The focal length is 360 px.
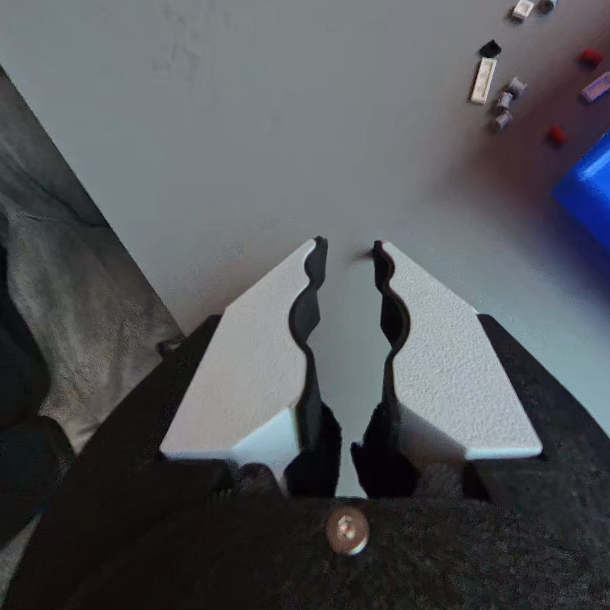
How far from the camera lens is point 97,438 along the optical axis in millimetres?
73

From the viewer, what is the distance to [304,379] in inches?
3.08

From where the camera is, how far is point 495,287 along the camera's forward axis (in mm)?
178

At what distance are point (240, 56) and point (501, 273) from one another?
0.203 m

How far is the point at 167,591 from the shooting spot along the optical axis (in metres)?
0.049

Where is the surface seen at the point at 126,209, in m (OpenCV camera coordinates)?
(-0.108, -0.062, 0.239)

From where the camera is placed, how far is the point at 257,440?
6.9cm

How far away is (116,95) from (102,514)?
262 mm

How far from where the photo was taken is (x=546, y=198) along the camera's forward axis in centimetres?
17.1

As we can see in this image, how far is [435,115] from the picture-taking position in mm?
187

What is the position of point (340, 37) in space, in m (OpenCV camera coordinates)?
(0.022, -0.160, 0.202)

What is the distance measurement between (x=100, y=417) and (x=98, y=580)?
1.459 ft

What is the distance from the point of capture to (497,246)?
17.8 centimetres

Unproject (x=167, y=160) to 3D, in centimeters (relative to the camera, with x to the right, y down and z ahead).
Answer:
(-8.2, -9.1, 23.2)

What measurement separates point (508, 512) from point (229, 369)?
0.058m

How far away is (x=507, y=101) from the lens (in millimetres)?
170
